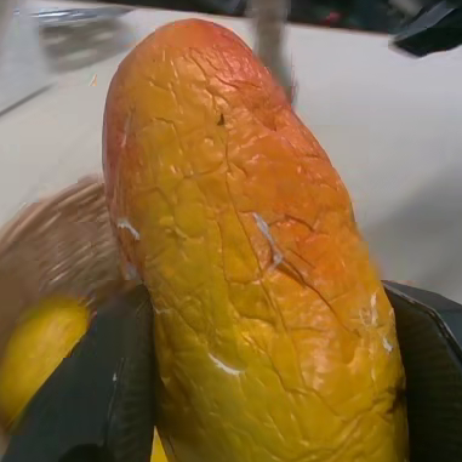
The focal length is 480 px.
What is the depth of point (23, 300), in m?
0.251
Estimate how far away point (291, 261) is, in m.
0.075
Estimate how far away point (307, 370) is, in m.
0.069
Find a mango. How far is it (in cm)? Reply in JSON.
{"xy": [250, 285], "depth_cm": 7.3}
